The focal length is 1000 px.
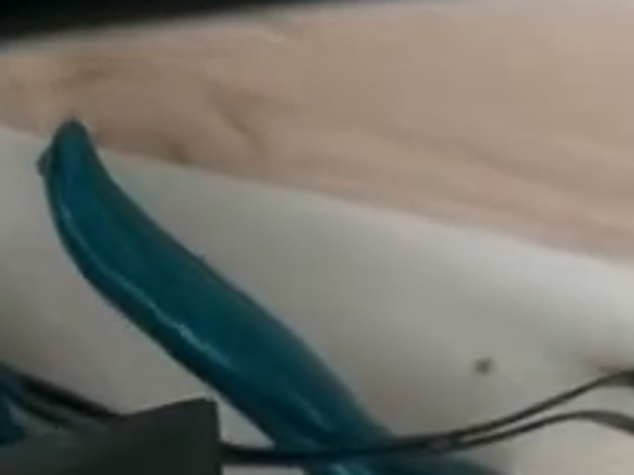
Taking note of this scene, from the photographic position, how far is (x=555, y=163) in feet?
0.514

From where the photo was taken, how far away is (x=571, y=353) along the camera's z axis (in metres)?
0.167

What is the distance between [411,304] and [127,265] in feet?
0.155

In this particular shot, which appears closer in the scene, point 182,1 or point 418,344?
point 182,1

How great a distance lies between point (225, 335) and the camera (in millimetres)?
140

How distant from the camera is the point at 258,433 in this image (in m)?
0.151

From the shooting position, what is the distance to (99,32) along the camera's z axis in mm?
138

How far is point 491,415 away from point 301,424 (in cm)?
3.8

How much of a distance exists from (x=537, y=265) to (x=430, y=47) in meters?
0.040

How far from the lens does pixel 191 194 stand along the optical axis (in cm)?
14.7

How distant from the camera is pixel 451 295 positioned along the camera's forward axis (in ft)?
0.525

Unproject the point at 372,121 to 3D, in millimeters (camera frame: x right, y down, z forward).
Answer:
(8, -17, 149)

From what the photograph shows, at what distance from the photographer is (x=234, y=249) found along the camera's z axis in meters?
0.150

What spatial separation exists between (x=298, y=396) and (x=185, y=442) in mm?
49

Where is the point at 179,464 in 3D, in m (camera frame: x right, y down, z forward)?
(-0.013, 0.022, 0.094)

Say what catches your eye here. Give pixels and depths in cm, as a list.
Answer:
- pruning shears (292, 433): 14.6 cm
